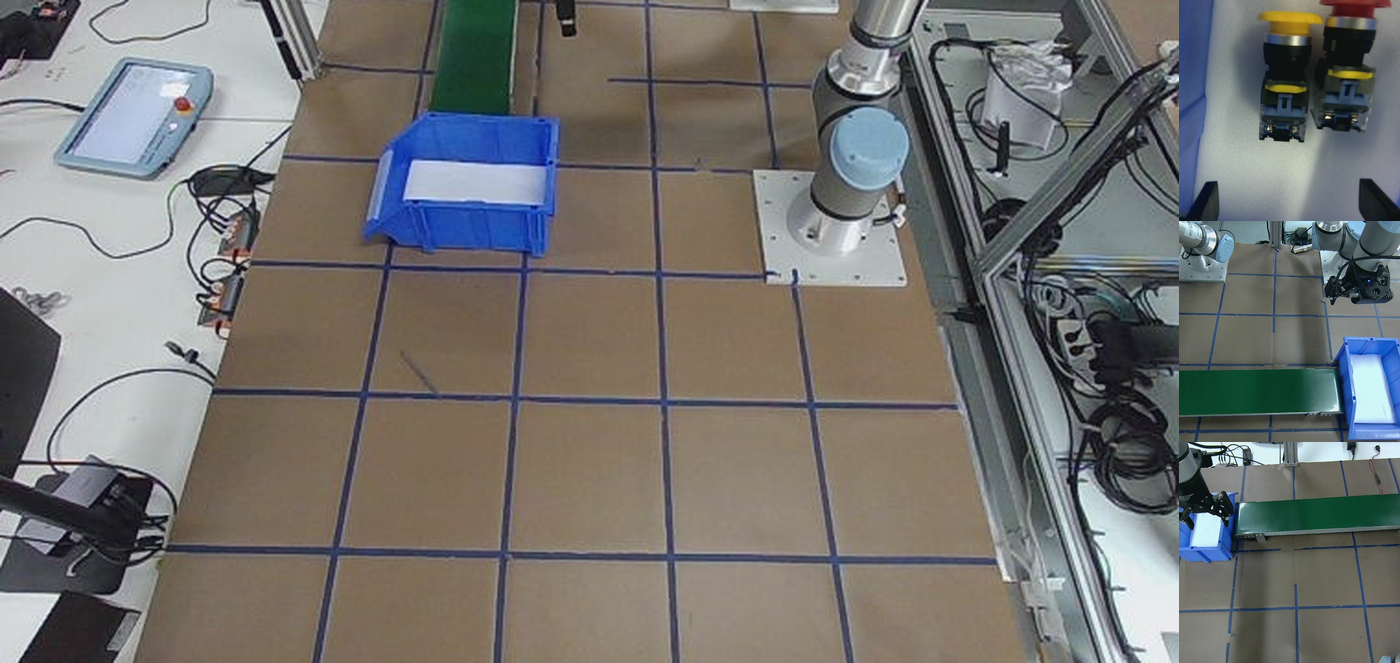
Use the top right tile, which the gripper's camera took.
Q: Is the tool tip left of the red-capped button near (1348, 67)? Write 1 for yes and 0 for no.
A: 1
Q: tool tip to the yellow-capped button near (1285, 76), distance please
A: Roughly 7.6 centimeters
